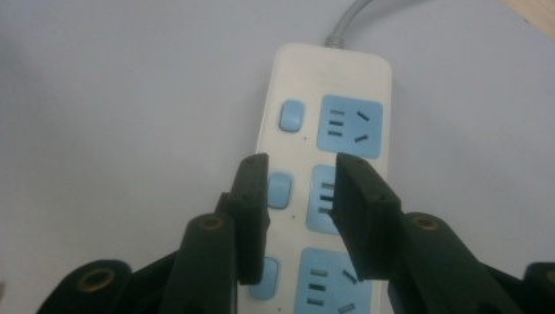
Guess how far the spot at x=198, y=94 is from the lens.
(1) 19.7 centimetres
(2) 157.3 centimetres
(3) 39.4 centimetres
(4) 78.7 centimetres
(1) 19.7 centimetres
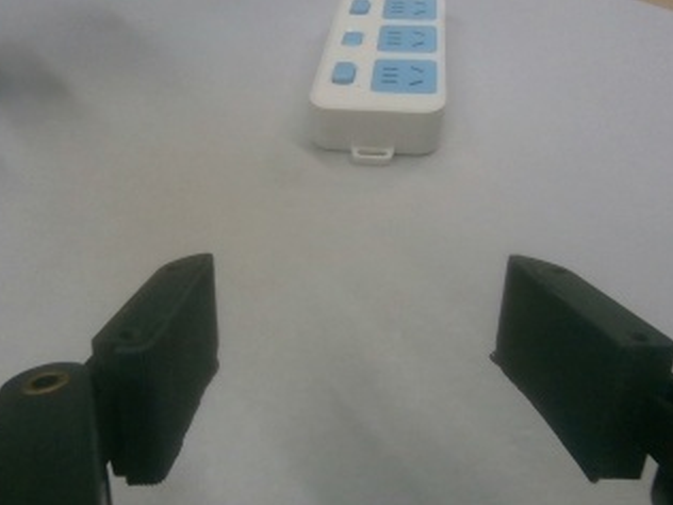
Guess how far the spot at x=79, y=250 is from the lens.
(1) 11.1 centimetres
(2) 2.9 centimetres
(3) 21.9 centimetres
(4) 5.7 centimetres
(3) 21.9 centimetres
